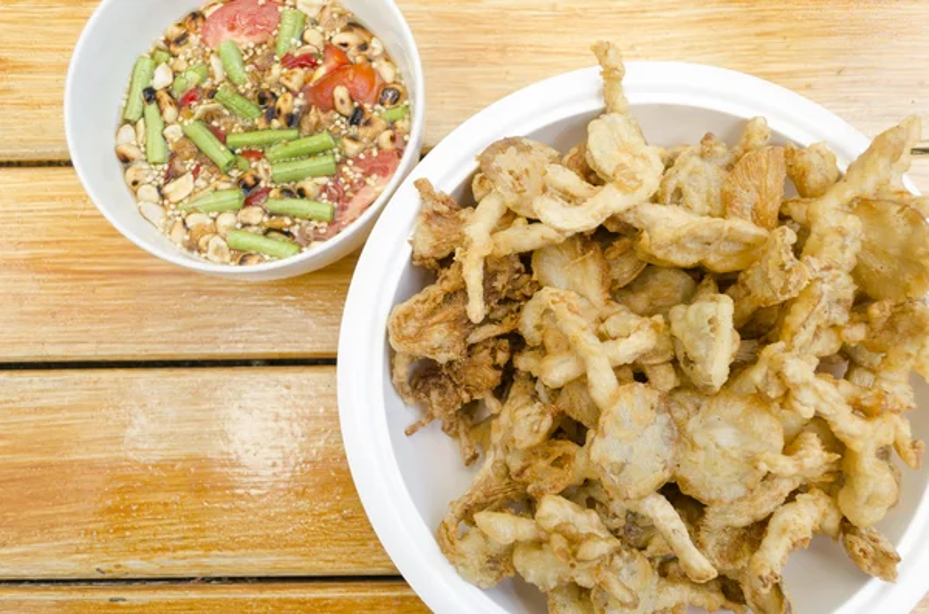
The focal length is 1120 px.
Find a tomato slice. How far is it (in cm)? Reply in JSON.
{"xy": [350, 79], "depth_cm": 39.7}
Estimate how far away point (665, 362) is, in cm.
33.0
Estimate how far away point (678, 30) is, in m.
0.416
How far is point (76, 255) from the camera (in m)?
0.427
